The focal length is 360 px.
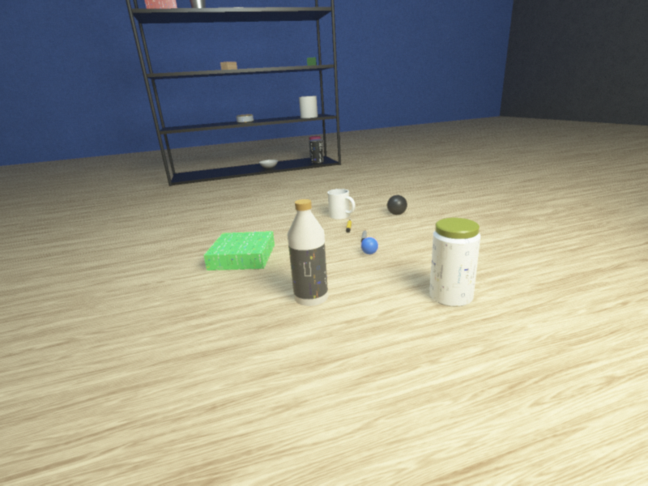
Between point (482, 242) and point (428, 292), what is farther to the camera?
point (482, 242)

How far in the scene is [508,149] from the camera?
6.842 feet

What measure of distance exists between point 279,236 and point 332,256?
220 mm

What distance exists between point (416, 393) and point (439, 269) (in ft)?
0.790

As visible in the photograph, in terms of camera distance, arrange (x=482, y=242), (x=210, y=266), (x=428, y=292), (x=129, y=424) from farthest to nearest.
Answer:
(x=482, y=242), (x=210, y=266), (x=428, y=292), (x=129, y=424)

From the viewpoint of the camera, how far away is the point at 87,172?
2238mm

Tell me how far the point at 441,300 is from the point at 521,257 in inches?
11.67

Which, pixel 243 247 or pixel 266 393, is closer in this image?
pixel 266 393

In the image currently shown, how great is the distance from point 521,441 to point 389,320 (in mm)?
271

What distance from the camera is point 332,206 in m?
1.152

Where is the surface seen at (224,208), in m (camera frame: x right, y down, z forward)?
(-0.369, -0.128, 1.348)

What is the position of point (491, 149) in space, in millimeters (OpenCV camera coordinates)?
(979, -548, 2119)

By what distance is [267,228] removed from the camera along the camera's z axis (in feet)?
3.692

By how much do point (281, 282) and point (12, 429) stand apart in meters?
0.479

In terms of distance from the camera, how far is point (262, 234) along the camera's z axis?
3.145 ft

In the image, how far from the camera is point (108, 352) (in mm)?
611

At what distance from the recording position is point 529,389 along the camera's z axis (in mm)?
485

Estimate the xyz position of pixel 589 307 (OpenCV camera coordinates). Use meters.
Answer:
(0.472, 0.115, 0.644)

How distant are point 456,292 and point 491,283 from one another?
0.134 meters

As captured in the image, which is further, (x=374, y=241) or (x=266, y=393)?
(x=374, y=241)

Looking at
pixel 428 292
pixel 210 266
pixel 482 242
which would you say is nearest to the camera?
pixel 428 292

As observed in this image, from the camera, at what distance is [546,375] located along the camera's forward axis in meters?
0.505

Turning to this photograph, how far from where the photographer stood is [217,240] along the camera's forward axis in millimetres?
936
